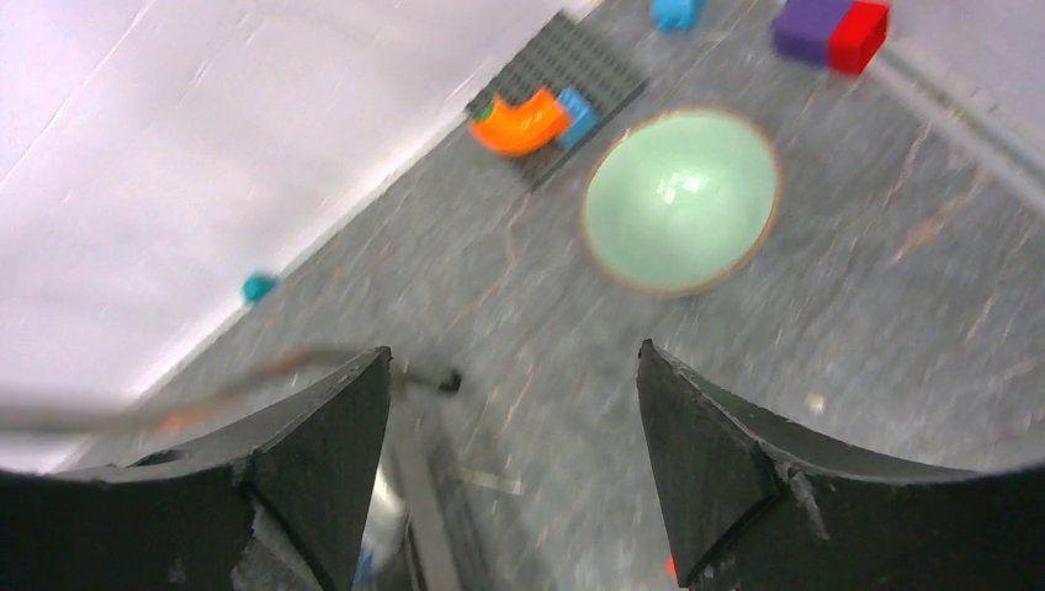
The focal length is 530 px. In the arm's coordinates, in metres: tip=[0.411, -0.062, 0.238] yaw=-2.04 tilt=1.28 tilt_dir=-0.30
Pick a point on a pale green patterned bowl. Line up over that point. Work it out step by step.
Pale green patterned bowl: at (684, 187)
Spot straight below the gripper: (696, 429)
Offset right in the picture: about 0.018 m, after correcting for the viewing angle (in raw pixels, the point is left of the landing spot)
Offset up in the picture: about 0.148 m
Picture right, in the arm's axes = (cos(yaw), sin(yaw)) = (cos(-2.04), sin(-2.04)) = (-0.452, -0.892)
Picture up, in the arm's axes = (-sin(yaw), cos(yaw)) = (0.892, -0.452)
Move = offset right * picture right + offset up * picture up = 0.018 * (-0.452, -0.892) + 0.148 * (0.892, -0.452) = (0.124, -0.083) m
Goal = tip + move = (0.411, -0.062) + (0.124, -0.083) = (0.535, -0.145) m
Length of the move = sqrt(0.124^2 + (-0.083)^2) = 0.149 m
Lined up to begin with (within 0.02 m)? 0.149 >= 0.02, so no
